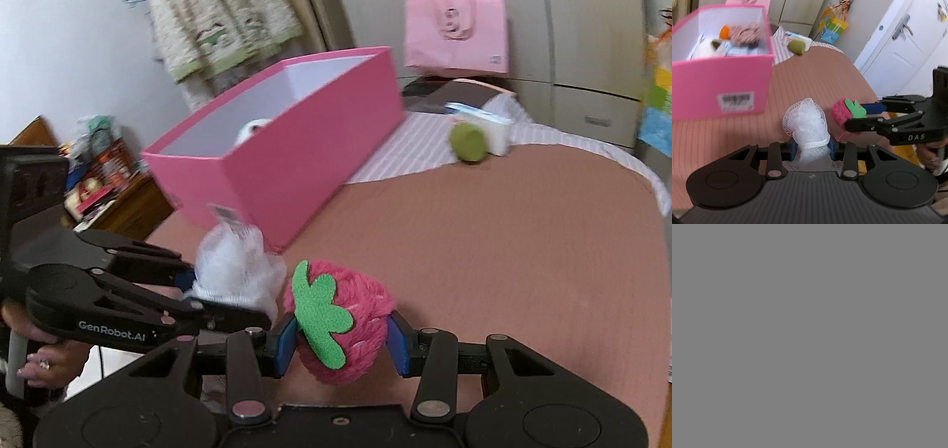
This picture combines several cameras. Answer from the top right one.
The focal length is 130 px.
the point at (774, 191) depth estimate	0.05 m
distance from the point at (841, 35) to the point at (822, 95)	0.75 m
distance camera to the point at (729, 119)	0.17 m
depth at the point at (841, 35)	0.81 m
farthest of the point at (822, 95) and the point at (724, 152)	the point at (822, 95)
the point at (729, 119)–the point at (774, 191) distance	0.17 m
